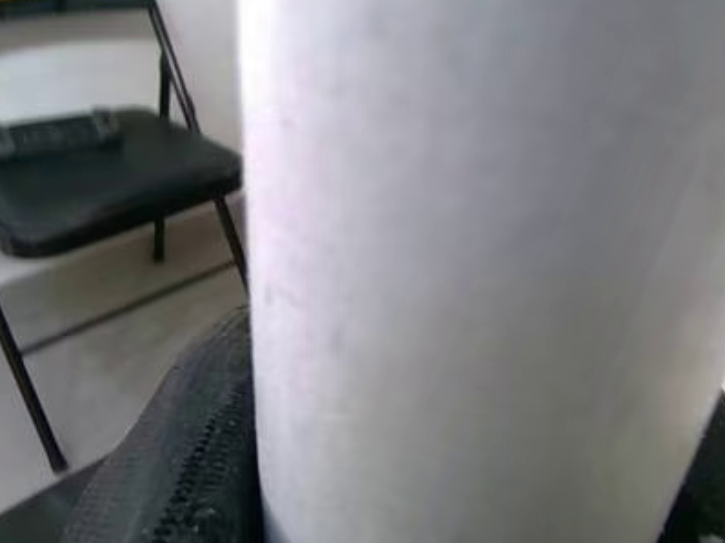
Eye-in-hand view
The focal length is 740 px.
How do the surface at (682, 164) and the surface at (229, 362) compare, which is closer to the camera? The surface at (682, 164) is closest.
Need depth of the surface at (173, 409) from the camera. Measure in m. Approximately 0.068 m.
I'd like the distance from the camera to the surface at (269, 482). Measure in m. That's 0.062 m.
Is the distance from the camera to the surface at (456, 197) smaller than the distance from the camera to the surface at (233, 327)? Yep.
